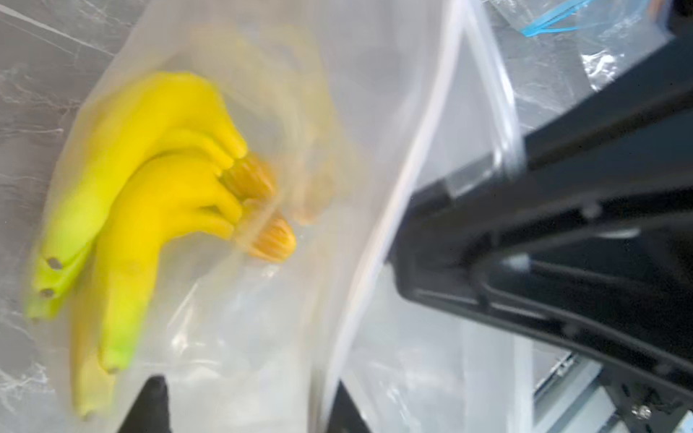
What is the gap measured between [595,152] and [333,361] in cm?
5.6

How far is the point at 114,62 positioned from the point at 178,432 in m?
0.25

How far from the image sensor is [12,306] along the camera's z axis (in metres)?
0.29

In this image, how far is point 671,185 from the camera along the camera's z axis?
0.267 ft

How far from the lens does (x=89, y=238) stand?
9.20 inches

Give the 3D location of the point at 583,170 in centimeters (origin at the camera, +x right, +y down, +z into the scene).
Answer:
(3.7, -0.8, 8.8)

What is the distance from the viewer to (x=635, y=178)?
0.08m

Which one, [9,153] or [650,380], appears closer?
[650,380]

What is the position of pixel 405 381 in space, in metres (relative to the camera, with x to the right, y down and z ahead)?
(0.039, 0.114, 0.419)

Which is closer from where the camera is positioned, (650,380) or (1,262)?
(650,380)

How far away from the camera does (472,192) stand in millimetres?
94

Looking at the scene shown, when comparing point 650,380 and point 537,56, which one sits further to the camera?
point 537,56

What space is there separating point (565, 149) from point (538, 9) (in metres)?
0.48

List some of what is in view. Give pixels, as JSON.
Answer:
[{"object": "banana", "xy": [137, 180]}]

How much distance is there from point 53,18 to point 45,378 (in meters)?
0.24

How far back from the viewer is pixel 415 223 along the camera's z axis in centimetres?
9.6

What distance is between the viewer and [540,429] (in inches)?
18.77

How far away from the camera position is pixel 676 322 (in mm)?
110
